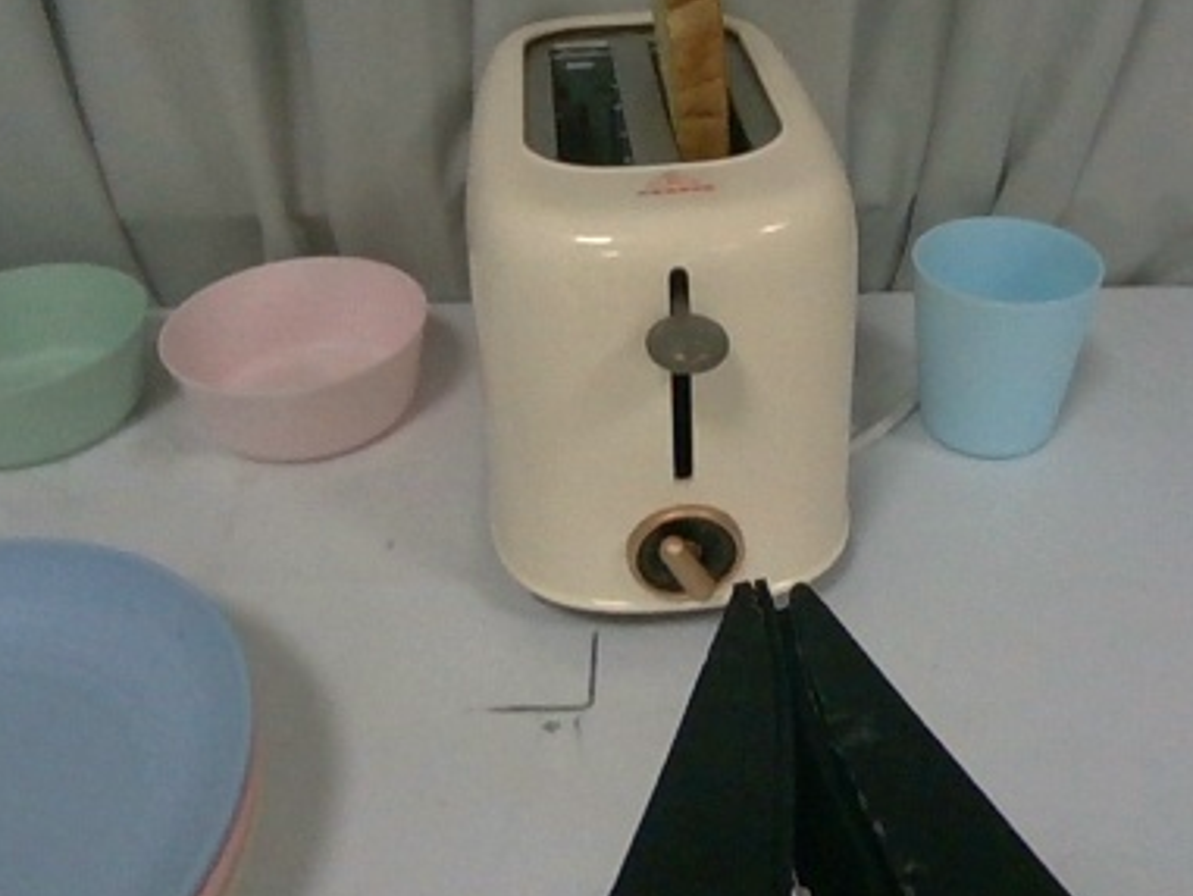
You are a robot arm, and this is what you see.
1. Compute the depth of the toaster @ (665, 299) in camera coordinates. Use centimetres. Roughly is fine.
Approximately 38 centimetres.
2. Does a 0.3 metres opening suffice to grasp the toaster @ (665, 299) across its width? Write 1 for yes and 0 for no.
1
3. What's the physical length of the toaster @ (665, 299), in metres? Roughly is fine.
0.20 metres, roughly.
